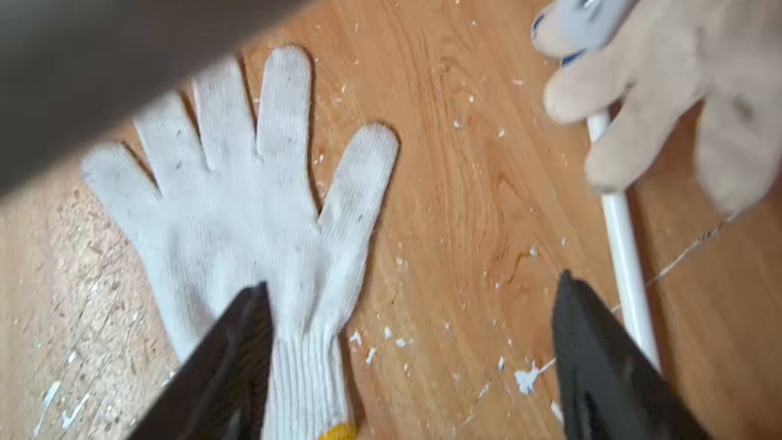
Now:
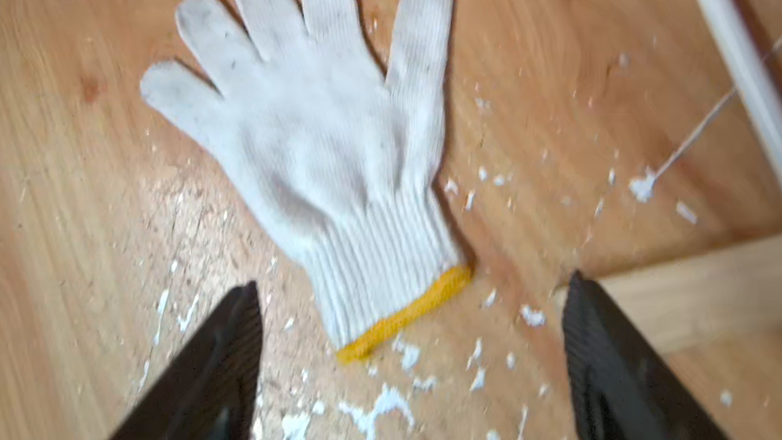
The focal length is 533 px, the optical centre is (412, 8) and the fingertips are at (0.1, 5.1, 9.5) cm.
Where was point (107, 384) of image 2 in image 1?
out of view
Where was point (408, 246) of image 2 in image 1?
[304, 394]
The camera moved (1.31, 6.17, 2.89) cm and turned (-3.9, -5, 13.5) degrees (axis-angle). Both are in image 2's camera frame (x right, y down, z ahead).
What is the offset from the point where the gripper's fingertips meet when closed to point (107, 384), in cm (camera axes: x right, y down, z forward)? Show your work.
In image 1: out of view, so can't triangulate
Estimated depth ≈ 26.8 cm
Right of the camera ≈ -15.3 cm
Down from the camera ≈ 17.7 cm
Offset = (right, down, depth) − fingertips = (-15.3, 17.7, 26.8) − (0.1, 5.1, 9.5) = (-15.4, 12.6, 17.3) cm
Is that point where the fingertips would close? no
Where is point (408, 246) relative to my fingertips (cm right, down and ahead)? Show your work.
In image 1: (304, 394)
Lens distortion: small, but non-square pixels can throw off triangulation
Estimated depth ≈ 25.6 cm
Right of the camera ≈ -0.2 cm
Down from the camera ≈ 10.7 cm
Offset = (right, down, depth) − fingertips = (-0.2, 10.7, 25.6) − (0.1, 5.1, 9.5) = (-0.3, 5.6, 16.1) cm
Is that point where the fingertips would close? no
